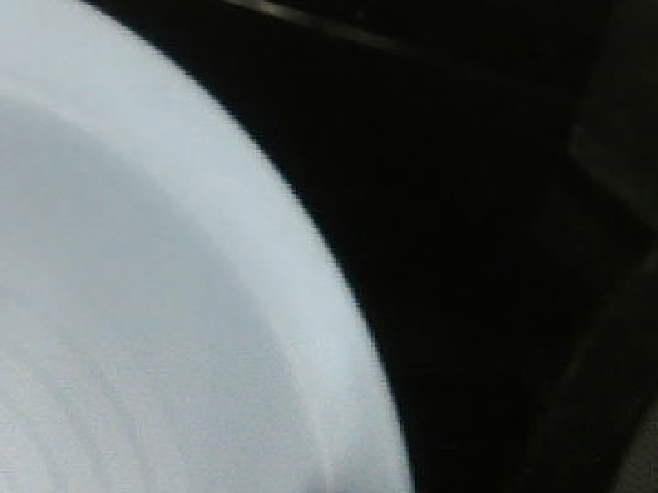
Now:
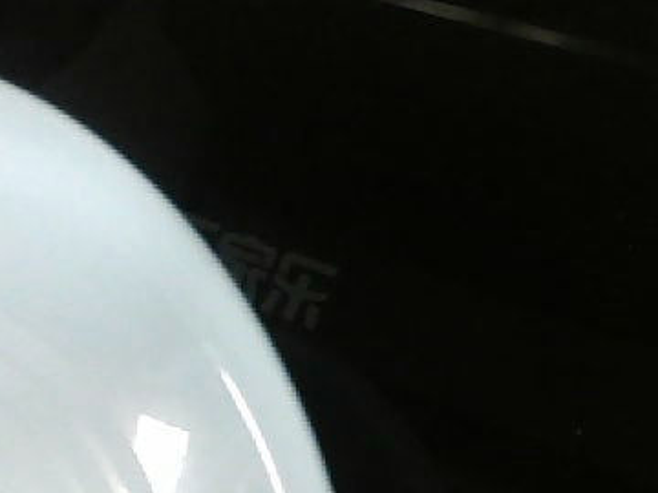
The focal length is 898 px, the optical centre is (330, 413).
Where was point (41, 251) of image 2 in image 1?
out of view
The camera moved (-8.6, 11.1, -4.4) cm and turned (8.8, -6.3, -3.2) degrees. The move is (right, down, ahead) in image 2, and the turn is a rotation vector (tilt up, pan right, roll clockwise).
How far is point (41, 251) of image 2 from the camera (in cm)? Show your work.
Same point in image 1: out of view, so can't triangulate
Estimated depth: about 14.3 cm
